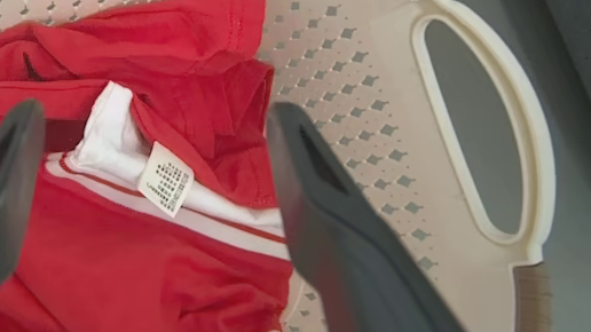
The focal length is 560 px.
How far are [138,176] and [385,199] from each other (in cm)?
12.8

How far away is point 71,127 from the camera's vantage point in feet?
0.756

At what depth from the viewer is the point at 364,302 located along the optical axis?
0.077 m

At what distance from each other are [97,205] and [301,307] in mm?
126

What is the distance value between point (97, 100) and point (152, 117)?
1.01 inches

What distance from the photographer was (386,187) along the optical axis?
0.296 meters

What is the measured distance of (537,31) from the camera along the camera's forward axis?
0.525 meters

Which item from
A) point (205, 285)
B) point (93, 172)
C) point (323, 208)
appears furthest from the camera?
point (205, 285)

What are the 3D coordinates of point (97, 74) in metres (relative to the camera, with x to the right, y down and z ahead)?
(-0.090, -0.041, 0.243)

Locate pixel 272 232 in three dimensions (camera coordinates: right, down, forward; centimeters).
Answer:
(-1.2, 3.2, 28.1)

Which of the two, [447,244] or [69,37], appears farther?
[447,244]

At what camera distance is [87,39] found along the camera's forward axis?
0.782ft

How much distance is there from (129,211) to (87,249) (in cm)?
2.5

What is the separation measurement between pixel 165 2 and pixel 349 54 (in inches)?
3.70

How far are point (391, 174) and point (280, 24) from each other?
0.093 m

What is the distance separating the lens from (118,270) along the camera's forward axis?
9.43 inches

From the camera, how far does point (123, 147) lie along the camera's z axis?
9.00 inches

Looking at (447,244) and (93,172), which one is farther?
(447,244)

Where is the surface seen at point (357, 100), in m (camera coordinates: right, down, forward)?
(0.030, -0.033, 0.290)

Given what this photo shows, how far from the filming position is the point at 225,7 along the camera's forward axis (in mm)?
252

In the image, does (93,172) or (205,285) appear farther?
(205,285)

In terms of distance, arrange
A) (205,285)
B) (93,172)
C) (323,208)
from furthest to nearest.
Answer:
1. (205,285)
2. (93,172)
3. (323,208)

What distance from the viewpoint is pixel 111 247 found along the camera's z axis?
24.2 centimetres
